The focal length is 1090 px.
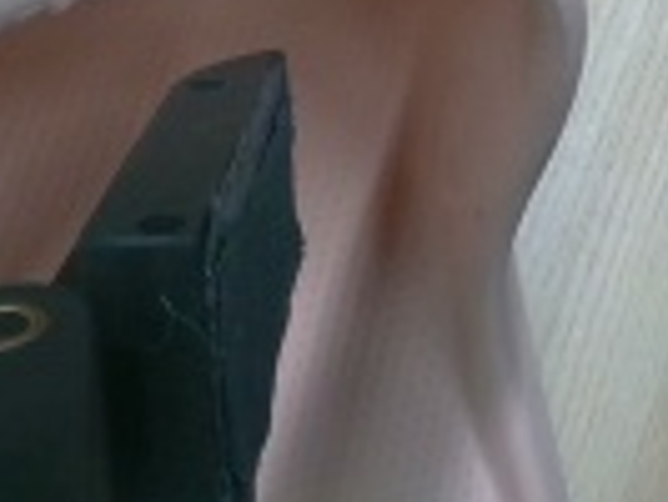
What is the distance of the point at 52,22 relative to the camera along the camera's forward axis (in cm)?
16.1

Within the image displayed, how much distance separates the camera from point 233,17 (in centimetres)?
16.6

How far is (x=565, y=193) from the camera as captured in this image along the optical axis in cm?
17.2

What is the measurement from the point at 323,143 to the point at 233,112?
69 millimetres

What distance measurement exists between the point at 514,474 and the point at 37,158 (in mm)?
84

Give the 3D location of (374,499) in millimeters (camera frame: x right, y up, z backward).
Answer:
(6, -36, -163)

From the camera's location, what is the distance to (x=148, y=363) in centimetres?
8.0

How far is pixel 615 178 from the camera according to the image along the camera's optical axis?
0.174 meters

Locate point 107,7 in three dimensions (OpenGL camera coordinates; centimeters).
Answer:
(-3.3, 3.6, -16.4)

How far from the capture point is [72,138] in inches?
6.34

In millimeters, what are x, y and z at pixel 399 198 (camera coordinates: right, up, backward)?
(10, 8, -167)

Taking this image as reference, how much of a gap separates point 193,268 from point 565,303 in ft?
0.340

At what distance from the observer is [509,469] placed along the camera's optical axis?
166 mm

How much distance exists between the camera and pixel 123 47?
164mm

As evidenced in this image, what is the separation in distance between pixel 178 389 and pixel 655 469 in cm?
11.1

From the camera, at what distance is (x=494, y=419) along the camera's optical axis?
6.56 inches
